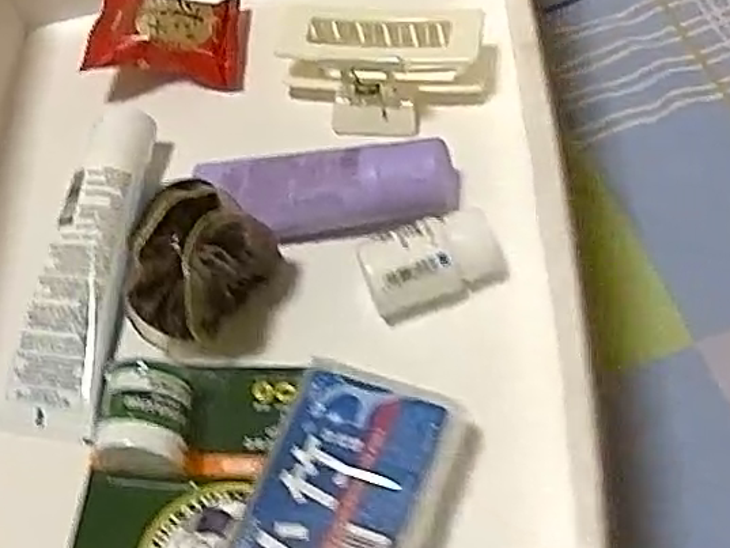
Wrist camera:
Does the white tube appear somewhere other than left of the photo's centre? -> no
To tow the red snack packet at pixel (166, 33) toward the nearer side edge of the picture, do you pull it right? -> no
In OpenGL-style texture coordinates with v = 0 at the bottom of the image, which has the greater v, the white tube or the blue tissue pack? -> the white tube
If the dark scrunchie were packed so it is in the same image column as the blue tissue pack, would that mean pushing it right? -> yes
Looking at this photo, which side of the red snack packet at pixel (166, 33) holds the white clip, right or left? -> right
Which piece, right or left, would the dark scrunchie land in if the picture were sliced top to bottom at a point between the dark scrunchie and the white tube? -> right
